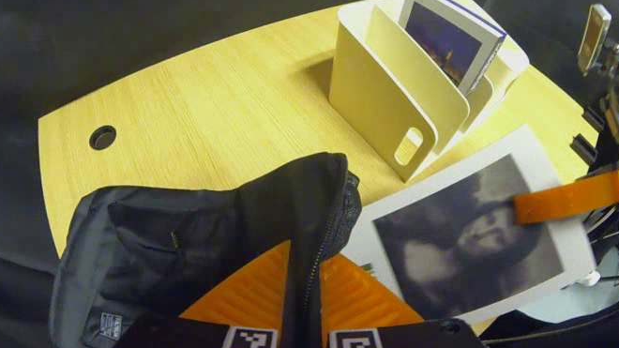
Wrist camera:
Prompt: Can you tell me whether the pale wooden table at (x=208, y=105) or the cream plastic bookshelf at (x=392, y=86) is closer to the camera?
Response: The cream plastic bookshelf

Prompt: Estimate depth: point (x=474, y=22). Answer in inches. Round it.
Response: About 12 inches

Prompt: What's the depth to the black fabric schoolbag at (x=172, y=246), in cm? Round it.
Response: About 32 centimeters

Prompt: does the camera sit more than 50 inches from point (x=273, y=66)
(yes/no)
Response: No

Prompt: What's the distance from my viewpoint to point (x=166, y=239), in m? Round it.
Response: About 0.32 meters

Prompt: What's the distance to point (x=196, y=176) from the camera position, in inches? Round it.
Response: About 17 inches

